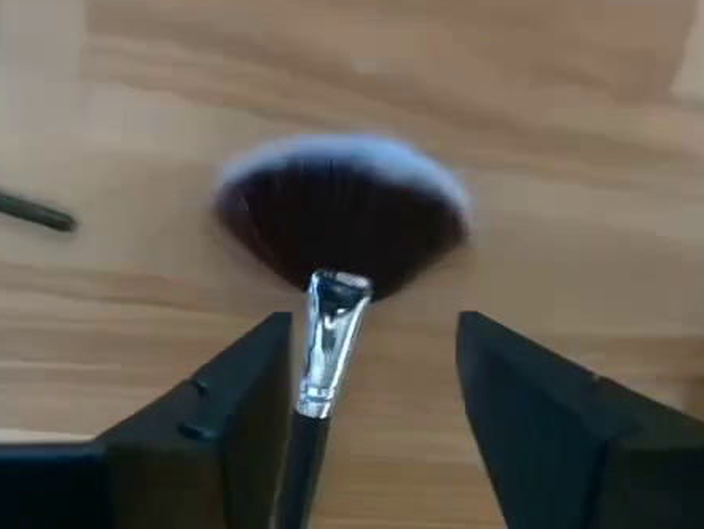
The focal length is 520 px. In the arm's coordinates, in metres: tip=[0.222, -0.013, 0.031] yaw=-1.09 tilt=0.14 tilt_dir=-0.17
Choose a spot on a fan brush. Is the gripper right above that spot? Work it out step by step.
Fan brush: at (338, 235)
Spot straight below the gripper: (362, 278)
Error right in the image ≈ -0.007 m
Error up in the image ≈ 0.013 m
Image right, in the arm's axes = (cos(yaw), sin(yaw)) = (cos(-1.09), sin(-1.09)) = (0.462, -0.887)
Image up, in the arm's axes = (-sin(yaw), cos(yaw)) = (0.887, 0.462)
Move = error right * image right + error up * image up = -0.007 * (0.462, -0.887) + 0.013 * (0.887, 0.462) = (0.008, 0.012) m
Goal = tip + move = (0.222, -0.013) + (0.008, 0.012) = (0.230, -0.001) m
Distance to move = sqrt(0.008^2 + 0.012^2) = 0.014 m
Lined up (within 0.02 m)? 0.014 < 0.02, so yes
